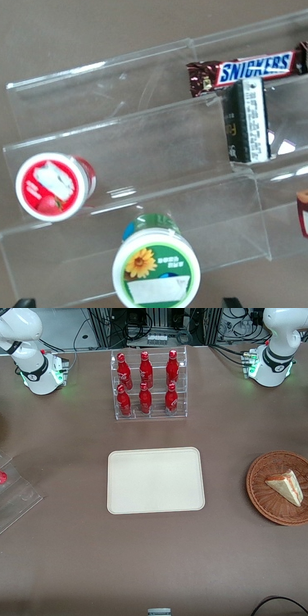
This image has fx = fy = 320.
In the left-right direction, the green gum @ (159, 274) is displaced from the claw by 1.5 cm to the right.
